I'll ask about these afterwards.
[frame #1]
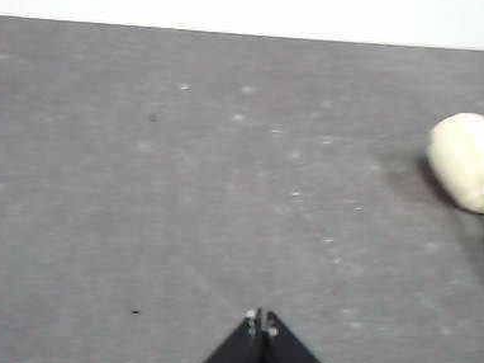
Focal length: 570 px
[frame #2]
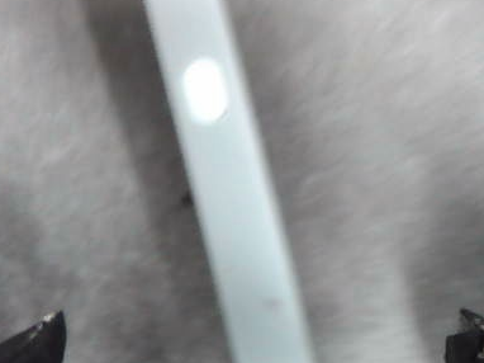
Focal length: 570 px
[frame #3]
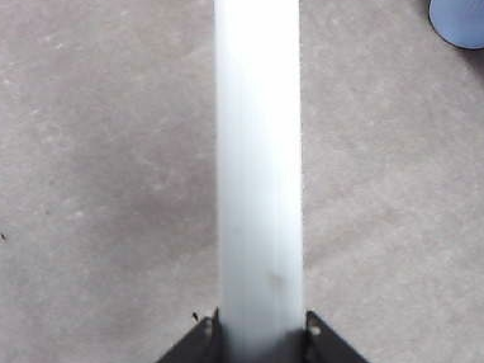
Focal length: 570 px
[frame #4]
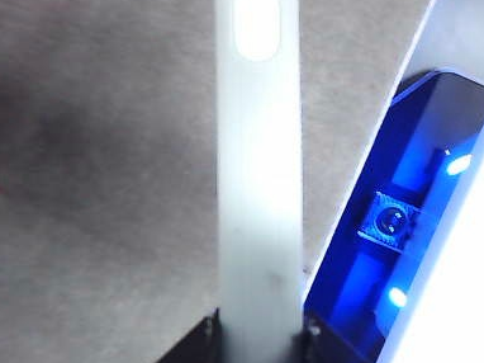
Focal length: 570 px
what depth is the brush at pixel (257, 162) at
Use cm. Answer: about 11.7 cm
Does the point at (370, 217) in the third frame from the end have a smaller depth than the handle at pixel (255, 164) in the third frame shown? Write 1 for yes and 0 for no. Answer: 0
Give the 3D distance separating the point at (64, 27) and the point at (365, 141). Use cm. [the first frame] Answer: about 39.3 cm
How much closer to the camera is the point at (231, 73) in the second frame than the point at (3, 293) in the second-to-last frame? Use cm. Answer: 16.2 cm
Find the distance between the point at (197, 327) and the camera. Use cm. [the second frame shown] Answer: about 15.4 cm
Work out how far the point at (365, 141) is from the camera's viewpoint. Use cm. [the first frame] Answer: about 51.0 cm
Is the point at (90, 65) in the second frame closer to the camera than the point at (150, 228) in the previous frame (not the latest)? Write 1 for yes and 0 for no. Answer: 1
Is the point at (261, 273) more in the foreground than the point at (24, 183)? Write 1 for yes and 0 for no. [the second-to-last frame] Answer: 1
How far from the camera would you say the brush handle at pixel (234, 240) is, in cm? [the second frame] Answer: about 16.0 cm
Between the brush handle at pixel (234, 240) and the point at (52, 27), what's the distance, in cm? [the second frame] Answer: about 8.2 cm
